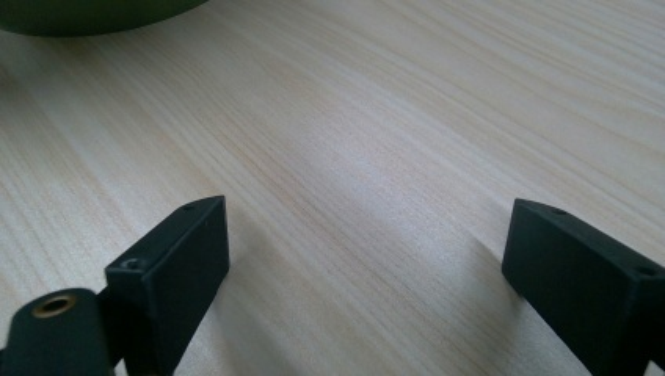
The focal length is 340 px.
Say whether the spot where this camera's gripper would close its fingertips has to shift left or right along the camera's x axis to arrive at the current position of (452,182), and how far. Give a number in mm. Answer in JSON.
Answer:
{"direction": "right", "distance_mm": 33}

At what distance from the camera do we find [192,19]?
162mm

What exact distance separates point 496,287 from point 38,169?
0.16 metres

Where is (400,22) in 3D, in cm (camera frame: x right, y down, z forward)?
(3.2, -7.8, 16.0)

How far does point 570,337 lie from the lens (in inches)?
2.69

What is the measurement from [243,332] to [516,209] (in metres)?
0.08

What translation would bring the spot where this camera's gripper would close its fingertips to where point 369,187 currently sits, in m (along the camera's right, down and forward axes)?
(0.004, -0.007, 0.006)

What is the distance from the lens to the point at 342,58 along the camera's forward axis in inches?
5.85

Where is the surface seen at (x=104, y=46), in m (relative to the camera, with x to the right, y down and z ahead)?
(-0.103, -0.064, 0.153)

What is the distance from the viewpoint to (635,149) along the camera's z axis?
126 millimetres

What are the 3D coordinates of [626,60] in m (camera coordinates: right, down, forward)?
(0.129, -0.056, 0.148)

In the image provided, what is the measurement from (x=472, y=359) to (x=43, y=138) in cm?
16.6

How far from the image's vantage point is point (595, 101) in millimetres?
137

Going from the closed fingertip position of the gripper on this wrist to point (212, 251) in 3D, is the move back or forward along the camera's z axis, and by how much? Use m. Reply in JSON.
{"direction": "back", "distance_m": 0.034}

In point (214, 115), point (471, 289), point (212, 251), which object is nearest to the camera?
point (212, 251)

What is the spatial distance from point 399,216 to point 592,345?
0.06 meters

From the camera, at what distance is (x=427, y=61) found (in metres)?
0.15

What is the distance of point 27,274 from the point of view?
10.4 cm

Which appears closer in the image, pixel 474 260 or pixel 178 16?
pixel 474 260

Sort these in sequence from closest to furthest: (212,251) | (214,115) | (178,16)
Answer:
(212,251) < (214,115) < (178,16)

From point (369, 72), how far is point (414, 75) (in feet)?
0.06

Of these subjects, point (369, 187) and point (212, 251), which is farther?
point (369, 187)

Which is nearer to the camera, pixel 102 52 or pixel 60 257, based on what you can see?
pixel 60 257

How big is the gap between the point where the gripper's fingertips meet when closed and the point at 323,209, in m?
0.01

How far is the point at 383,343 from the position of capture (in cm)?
9.5

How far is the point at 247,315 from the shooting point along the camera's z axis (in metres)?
0.10

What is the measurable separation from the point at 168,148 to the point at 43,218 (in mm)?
46
